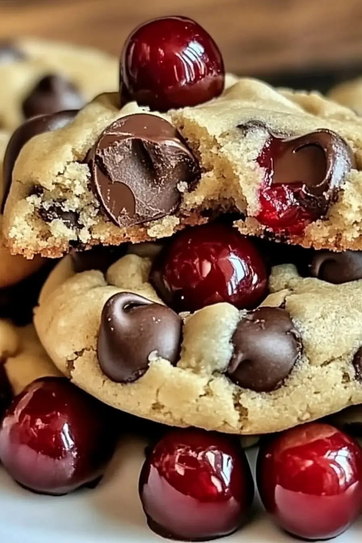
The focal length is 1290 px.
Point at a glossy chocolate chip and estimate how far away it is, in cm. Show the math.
Position in the image: (141, 169)
Edge pixels: (120, 226), (159, 118)
Size in pixels = √((159 − 120)² + (226 − 118)²) = 115 px
True size ≈ 2.0 cm
Depth = focal length × true size / size in pixels = 1290 × 2.0 / 115 = 22.4 cm
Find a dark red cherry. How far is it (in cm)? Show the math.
Position in the image: (210, 269)
Edge pixels: (152, 270), (266, 269)
Size in pixels = √((266 − 152)² + (270 − 269)²) = 114 px
True size ≈ 2.0 cm
Depth = focal length × true size / size in pixels = 1290 × 2.0 / 114 = 22.6 cm
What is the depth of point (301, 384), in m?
0.21
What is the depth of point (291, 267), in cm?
22.9
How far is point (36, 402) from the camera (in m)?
0.22
